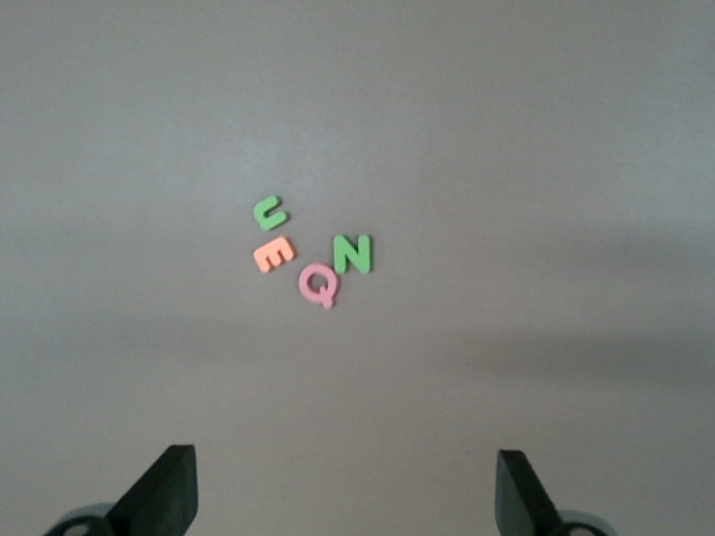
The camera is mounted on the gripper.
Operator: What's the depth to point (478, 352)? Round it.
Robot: 42 cm
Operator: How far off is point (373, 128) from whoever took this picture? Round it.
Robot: 41 cm
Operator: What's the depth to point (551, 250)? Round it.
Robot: 40 cm
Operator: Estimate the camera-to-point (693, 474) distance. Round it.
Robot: 40 cm
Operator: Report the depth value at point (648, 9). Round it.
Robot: 37 cm
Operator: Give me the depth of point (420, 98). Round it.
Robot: 40 cm
